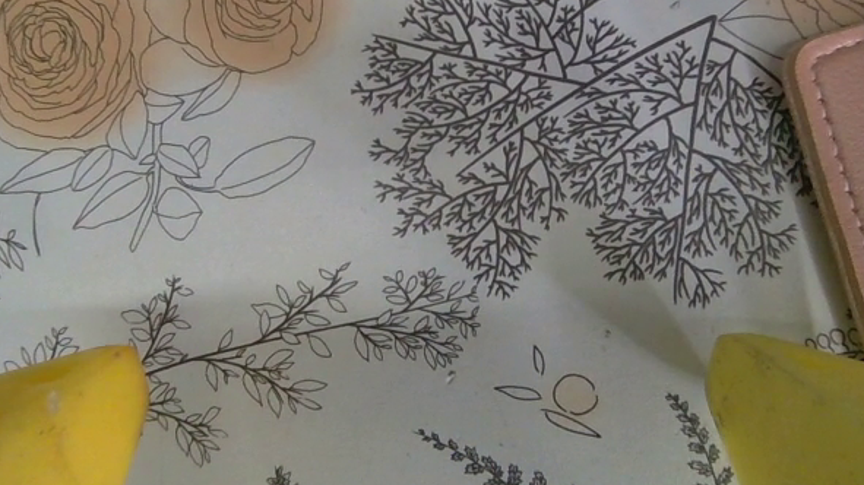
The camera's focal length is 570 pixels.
Where's the stitched pink card holder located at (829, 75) relative to the claw, left or right? Return JSON. -> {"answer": "right"}
What is the depth gap between the gripper fingertips and the stitched pink card holder, along the approach direction only (mm)? Return JSON. -> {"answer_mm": 16}
In the end effector frame, what up/down move lines me up with the stitched pink card holder (mm)? Return JSON. Positive means down. -> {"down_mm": -45}
